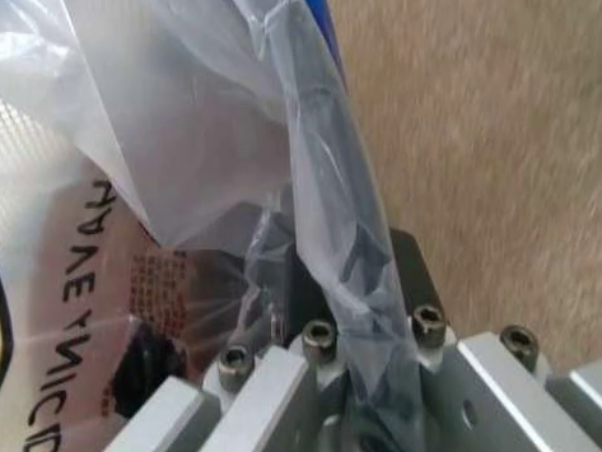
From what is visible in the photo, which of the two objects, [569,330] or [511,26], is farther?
[511,26]

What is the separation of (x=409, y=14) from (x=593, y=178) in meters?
0.165

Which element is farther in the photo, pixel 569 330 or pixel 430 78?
pixel 430 78

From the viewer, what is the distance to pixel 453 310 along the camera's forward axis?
0.969 feet

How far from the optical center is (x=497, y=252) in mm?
285

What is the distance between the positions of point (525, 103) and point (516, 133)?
0.016 meters

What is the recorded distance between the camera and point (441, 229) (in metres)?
0.314

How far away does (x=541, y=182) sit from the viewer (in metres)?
0.280

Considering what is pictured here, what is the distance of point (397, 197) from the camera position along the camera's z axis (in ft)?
1.102

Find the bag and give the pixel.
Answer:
(327,206)

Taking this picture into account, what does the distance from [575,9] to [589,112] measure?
0.055 metres

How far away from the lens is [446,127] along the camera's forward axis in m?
0.320

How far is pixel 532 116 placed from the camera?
289 millimetres

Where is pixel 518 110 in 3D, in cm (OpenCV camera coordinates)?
(15.5, -6.2, 29.5)

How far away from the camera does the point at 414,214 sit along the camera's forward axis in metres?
0.327

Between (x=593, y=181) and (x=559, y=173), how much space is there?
0.064 ft

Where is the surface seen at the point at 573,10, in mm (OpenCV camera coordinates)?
(186, -110, 280)

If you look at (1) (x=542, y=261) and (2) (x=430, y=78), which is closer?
(1) (x=542, y=261)
